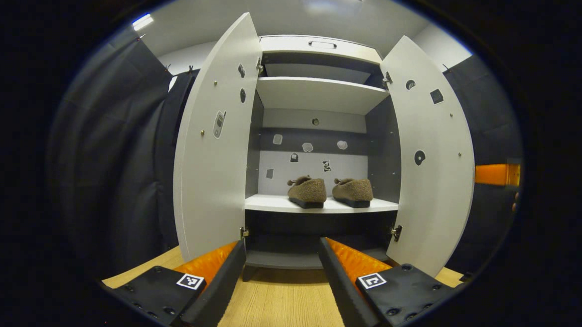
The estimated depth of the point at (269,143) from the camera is 699 millimeters.
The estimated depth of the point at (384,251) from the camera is 428 millimeters.
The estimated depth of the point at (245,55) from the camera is 312 millimeters.
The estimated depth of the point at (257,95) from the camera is 553 millimeters.
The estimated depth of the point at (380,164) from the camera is 576 millimeters.
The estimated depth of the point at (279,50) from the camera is 462 millimeters.
